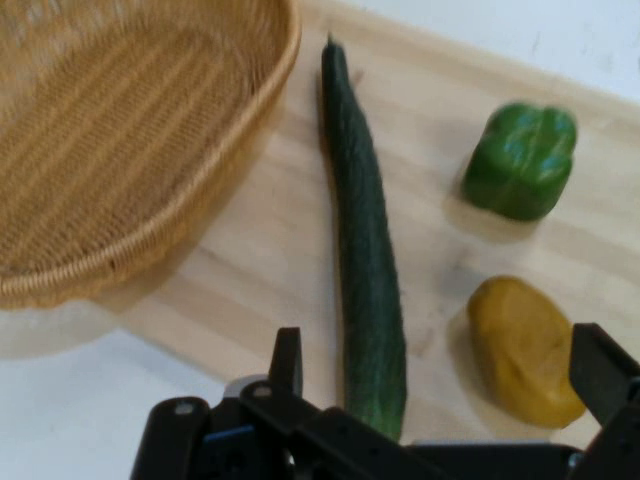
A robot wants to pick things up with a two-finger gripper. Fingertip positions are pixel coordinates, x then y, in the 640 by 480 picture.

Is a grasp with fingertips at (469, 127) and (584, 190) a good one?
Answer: Yes

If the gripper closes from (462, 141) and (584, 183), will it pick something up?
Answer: Yes

